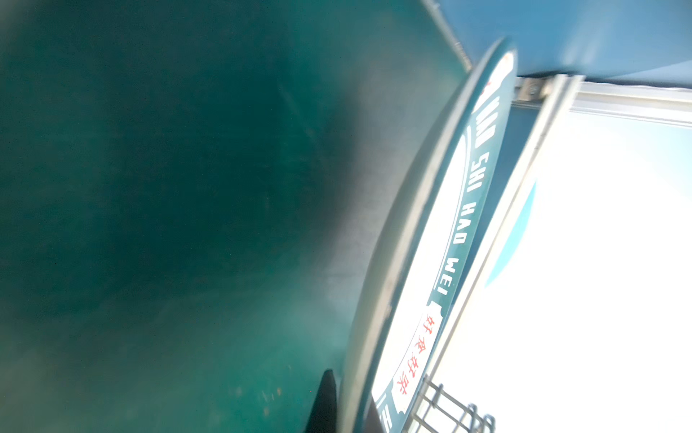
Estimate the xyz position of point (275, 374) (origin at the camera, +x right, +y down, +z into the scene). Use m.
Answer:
(-0.043, 0.080, 0.158)

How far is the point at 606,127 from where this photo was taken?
1.131 feet

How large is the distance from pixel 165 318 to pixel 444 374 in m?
0.639

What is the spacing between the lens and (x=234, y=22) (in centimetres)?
7.0

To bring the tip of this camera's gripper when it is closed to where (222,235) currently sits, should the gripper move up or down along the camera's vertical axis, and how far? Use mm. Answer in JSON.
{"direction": "up", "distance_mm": 53}

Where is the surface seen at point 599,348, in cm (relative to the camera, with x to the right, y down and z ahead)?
(42.6, 16.2, 39.8)

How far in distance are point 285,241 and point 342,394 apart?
71 millimetres

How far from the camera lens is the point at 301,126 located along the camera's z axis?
0.102 metres

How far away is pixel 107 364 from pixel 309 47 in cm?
12.2

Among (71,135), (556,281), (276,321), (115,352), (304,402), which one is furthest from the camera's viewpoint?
(556,281)

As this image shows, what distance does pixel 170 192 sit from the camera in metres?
0.073

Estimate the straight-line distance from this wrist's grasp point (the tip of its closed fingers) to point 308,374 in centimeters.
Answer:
12.1

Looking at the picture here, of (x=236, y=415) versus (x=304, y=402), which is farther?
(x=304, y=402)

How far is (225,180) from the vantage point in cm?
8.5

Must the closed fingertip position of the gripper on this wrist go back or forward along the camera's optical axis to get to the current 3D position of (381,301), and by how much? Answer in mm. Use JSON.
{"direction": "back", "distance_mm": 28}

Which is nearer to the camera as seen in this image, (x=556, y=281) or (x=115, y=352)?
(x=115, y=352)

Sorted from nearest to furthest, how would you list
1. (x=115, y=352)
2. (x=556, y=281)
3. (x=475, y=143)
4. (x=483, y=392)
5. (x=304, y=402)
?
(x=115, y=352) → (x=475, y=143) → (x=304, y=402) → (x=556, y=281) → (x=483, y=392)

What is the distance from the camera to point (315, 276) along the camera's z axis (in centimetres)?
15.5

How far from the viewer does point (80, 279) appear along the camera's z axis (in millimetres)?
63

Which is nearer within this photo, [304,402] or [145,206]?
[145,206]

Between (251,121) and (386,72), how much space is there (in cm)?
9.0

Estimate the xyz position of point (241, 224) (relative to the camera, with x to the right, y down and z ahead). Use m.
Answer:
(-0.040, -0.006, 0.096)

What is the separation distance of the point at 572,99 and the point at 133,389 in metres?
0.507

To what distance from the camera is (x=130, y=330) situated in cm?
7.8

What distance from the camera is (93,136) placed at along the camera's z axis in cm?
5.6

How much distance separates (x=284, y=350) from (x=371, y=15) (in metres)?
0.175

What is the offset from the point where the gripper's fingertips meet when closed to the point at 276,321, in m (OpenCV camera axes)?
(-0.036, -0.008, 0.044)
